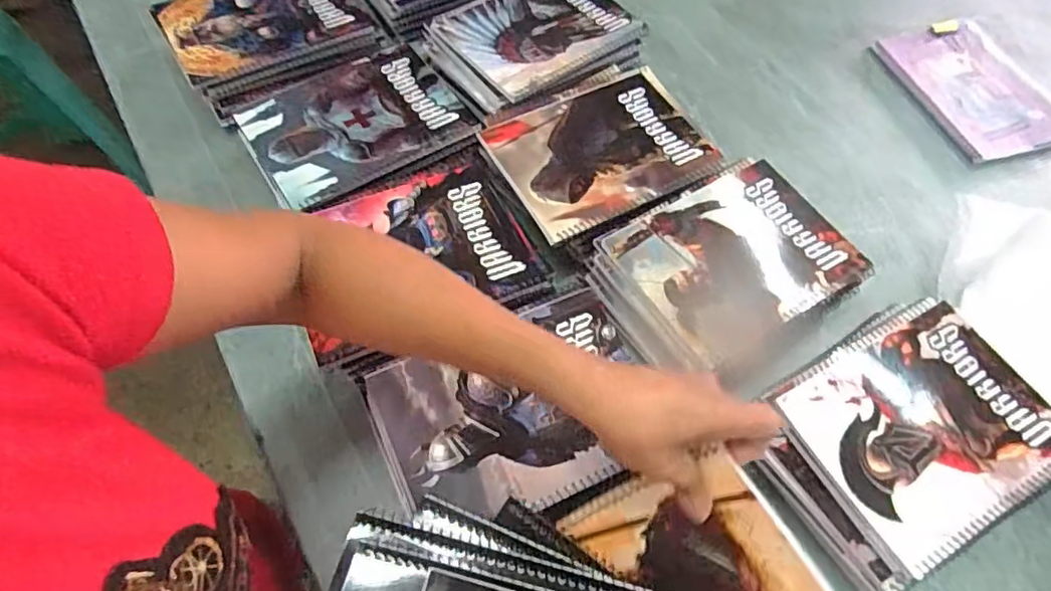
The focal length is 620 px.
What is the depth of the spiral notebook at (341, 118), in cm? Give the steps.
Endpoints: (260, 172), (454, 88)
Real size ≈ 21.0 cm
Size in the image = √((454 - 260)² + (172 - 88)²) = 211 px
Depth = focal length × real size / size in the image = 620 × 21.0 / 211 = 61.7 cm
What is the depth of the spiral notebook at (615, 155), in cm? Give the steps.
Endpoints: (513, 190), (684, 112)
Real size ≈ 18.6 cm
Size in the image = √((684 - 513)² + (190 - 112)²) = 188 px
Depth = focal length × real size / size in the image = 620 × 18.6 / 188 = 61.3 cm
